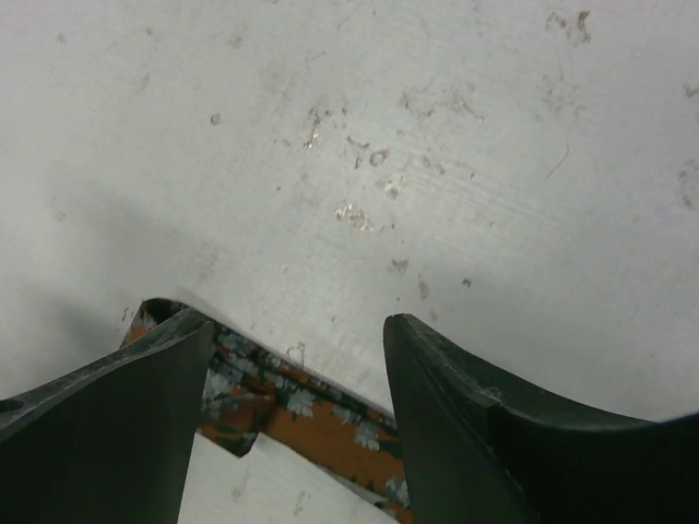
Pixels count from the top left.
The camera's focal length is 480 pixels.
Out of the spot at pixel (601, 185) and the spot at pixel (54, 75), the one further from the camera is the spot at pixel (54, 75).
Between the spot at pixel (541, 141) and the spot at pixel (447, 460), the lens is nearest to the spot at pixel (447, 460).
Measured from the camera, the spot at pixel (96, 269) is 28.8cm away.
The spot at pixel (447, 460) lies at a distance from the spot at pixel (54, 75) of about 34.4cm.
Along the camera's viewing axis, the spot at pixel (545, 105) is 22.9cm out.
From the viewpoint of this photo, the spot at pixel (298, 54) is 25.9cm away.
